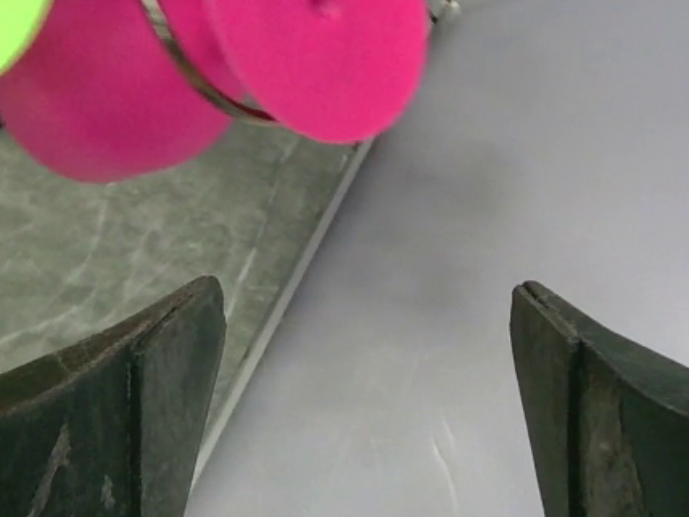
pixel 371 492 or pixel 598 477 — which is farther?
pixel 371 492

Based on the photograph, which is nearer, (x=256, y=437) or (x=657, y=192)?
(x=657, y=192)

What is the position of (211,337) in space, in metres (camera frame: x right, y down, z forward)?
(-0.029, 0.017, 0.142)

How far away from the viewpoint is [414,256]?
540 mm

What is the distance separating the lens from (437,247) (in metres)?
0.529

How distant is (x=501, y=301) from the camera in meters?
0.455

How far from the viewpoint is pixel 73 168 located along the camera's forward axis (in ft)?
0.848

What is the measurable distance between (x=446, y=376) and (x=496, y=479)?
0.086m

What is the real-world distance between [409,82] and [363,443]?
0.345m

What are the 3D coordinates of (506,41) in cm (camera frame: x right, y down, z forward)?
(16.3, -22.0, 61.6)

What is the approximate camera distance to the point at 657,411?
7.2cm

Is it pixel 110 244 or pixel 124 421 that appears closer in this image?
pixel 124 421

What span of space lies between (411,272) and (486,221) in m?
0.077

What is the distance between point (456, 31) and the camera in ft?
2.259

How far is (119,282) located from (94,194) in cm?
6.7

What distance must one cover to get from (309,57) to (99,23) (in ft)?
0.297

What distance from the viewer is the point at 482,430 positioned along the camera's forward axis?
413mm

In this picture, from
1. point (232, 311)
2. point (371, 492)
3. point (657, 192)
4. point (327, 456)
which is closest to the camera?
point (657, 192)

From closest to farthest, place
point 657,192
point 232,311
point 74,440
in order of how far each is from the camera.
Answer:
point 74,440 < point 657,192 < point 232,311

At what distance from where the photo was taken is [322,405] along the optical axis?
52.3 cm

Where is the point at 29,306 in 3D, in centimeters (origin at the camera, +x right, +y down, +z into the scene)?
(-21.1, 3.2, 44.4)

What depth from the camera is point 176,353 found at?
0.384 ft

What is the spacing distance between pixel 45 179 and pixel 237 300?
17.6 centimetres
